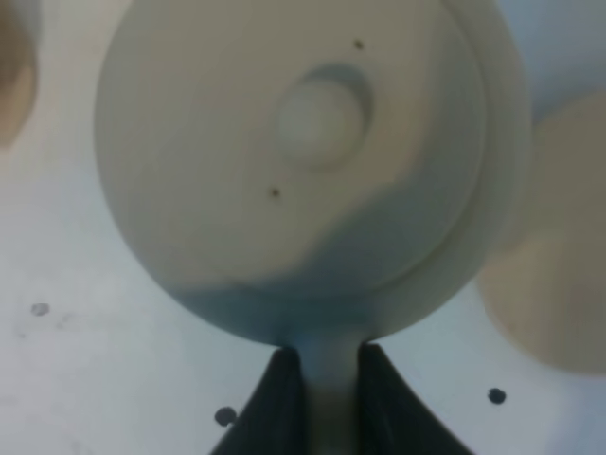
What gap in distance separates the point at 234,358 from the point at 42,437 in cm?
8.2

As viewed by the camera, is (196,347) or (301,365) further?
(196,347)

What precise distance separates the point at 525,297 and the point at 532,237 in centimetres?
2.4

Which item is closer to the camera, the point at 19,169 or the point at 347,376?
the point at 347,376

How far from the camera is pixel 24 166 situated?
21.0 cm

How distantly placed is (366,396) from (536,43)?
0.556 feet

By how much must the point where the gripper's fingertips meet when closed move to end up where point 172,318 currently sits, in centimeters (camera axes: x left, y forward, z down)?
(5.4, 10.1, 0.3)

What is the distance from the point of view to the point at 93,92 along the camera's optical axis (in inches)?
8.14

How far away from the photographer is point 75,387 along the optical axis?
224 millimetres

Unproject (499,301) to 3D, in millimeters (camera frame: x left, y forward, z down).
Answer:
(-78, 226, 28)

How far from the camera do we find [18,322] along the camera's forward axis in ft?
0.717

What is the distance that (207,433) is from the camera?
229mm

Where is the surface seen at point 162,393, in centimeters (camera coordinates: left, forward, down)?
(5.4, 22.5, 6.4)

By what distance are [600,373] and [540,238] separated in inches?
2.46

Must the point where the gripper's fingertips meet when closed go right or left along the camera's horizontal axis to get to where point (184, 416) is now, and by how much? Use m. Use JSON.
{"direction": "left", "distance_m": 0.051}

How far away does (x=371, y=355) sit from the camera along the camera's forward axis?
109 millimetres

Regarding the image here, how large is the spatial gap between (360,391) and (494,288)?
0.141 meters

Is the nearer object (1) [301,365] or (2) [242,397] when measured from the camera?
(1) [301,365]

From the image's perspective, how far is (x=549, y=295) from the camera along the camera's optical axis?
22.6 cm

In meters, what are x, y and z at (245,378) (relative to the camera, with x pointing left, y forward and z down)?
(0.022, 0.226, 0.058)

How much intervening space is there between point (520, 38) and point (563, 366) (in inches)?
5.08

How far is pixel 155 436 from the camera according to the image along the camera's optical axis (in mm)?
228

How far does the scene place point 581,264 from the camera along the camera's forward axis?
8.83 inches

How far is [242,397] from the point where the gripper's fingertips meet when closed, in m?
0.116

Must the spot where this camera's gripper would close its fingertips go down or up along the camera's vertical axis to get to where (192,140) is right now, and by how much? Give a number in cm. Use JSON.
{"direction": "up", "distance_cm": 5.7}
